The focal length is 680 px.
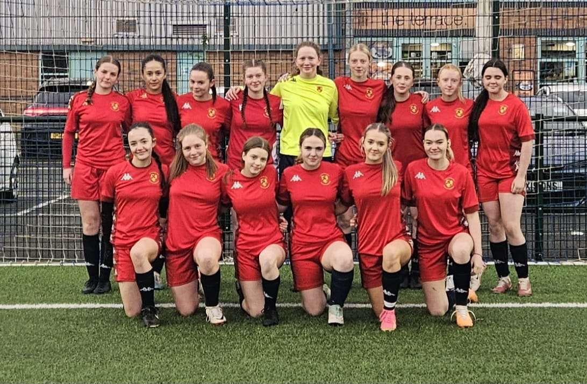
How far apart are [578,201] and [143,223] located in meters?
4.81

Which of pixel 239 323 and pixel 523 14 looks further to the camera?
pixel 523 14

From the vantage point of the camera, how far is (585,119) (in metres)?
6.68

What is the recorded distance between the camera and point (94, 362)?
3.63 metres

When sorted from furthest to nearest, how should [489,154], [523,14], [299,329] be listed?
[523,14] → [489,154] → [299,329]

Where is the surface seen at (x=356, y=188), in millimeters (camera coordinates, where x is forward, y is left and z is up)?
(4512, -416, 25)

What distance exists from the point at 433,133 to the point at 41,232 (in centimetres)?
470

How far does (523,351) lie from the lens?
3787 mm

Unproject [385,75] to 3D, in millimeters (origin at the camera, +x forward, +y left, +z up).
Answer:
(6898, -931, 1185)

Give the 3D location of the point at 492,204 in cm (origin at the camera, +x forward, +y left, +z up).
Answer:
(524, -154, -10)

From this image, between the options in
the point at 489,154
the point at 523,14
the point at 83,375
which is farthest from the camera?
the point at 523,14

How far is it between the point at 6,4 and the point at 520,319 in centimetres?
556

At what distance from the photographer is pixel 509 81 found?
6.88m

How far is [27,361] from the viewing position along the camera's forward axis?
3643 mm

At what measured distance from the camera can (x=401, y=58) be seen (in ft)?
22.4

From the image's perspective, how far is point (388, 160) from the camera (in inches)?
175

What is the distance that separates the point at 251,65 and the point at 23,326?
7.96 ft

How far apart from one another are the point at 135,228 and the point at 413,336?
1953 millimetres

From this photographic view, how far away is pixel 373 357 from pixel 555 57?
14.7 feet

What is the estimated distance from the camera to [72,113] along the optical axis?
17.3 ft

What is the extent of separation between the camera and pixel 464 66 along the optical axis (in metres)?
6.79

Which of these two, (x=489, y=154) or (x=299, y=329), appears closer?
(x=299, y=329)

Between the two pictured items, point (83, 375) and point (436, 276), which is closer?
point (83, 375)
